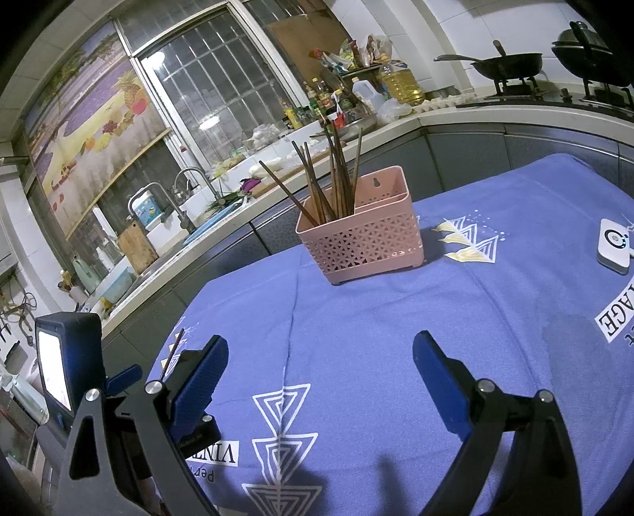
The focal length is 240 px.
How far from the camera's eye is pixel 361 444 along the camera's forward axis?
0.603 feet

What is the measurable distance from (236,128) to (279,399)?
148.6cm

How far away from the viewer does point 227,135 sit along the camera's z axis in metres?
1.235

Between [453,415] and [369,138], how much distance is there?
871 millimetres

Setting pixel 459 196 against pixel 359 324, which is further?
pixel 459 196

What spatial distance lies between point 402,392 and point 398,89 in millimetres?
1192

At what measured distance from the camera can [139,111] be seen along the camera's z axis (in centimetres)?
87.3

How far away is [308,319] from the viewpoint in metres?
0.350

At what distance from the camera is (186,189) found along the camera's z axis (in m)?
1.150

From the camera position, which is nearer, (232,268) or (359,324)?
(359,324)

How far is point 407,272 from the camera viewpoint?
327 millimetres

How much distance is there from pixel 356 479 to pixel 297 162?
0.942m

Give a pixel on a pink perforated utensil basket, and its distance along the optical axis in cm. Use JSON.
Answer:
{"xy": [363, 238], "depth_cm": 31.7}

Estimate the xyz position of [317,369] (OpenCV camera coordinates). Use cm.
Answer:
(-0.2, 11.7, 27.6)

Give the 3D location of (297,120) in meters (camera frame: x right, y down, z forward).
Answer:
(-0.116, -0.822, 1.138)

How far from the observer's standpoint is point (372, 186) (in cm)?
35.6

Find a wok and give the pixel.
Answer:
(507, 66)

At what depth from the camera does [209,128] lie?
3.867 ft

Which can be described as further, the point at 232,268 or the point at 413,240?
the point at 232,268
